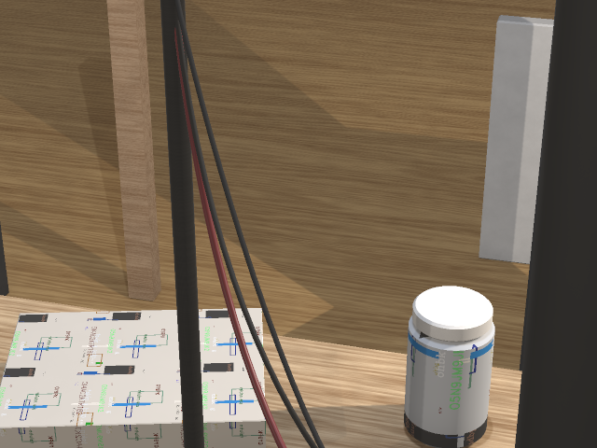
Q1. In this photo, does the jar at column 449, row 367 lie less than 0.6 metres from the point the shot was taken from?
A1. No

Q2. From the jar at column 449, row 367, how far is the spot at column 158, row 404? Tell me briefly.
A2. I get 0.23 metres.

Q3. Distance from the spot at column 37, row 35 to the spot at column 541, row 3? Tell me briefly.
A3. Approximately 1.87 metres.

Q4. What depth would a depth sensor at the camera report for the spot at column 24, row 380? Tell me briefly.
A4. I'd say 1.06 metres.

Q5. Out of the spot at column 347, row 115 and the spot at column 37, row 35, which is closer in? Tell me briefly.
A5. The closer one is the spot at column 347, row 115.

